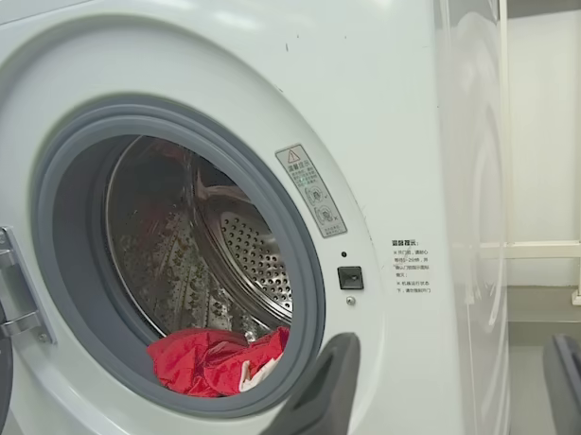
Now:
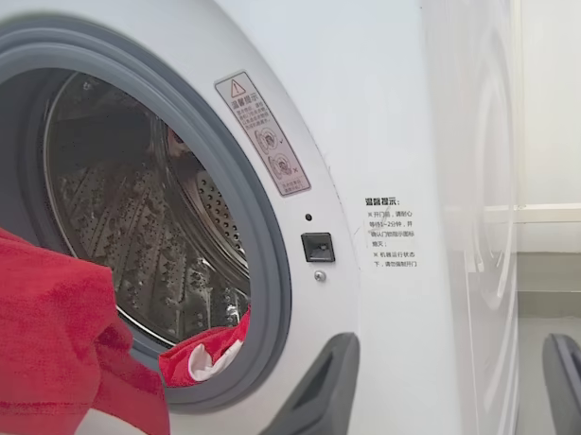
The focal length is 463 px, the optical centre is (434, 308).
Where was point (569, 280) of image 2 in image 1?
[554, 311]
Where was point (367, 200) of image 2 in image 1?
[393, 242]
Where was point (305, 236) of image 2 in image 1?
[340, 269]
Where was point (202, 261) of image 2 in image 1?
[223, 292]
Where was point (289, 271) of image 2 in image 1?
[324, 297]
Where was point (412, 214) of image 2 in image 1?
[427, 252]
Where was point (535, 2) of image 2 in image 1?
[520, 63]
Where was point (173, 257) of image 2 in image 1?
[198, 288]
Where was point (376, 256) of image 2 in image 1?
[398, 285]
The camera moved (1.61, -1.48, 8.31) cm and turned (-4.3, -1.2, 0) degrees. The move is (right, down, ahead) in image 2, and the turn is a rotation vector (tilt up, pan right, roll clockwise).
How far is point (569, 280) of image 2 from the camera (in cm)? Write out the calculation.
Match in image 1: (554, 311)
Lens distortion: small
Without the rotation = (554, 311) rotated by (4.3, 1.2, 0) degrees = (565, 276)
Shift in x = 565 - 569 = -4 px, too small to triangulate
Estimated depth ≈ 121.0 cm
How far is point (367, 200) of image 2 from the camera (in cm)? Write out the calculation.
Match in image 1: (393, 242)
Lens distortion: small
Without the rotation = (393, 242) rotated by (4.3, 1.2, 0) degrees = (402, 206)
Shift in x = 402 - 367 = 35 px
Pixels from centre = 402 - 434 = -32 px
Depth = (focal length · move right - pixels from centre · move ahead) / shift = (463 · 1.61 - (-32) · 8.31) / 35 = (745.43 - (-265.92)) / 35 = 1011.35 / 35 = 28.9 cm
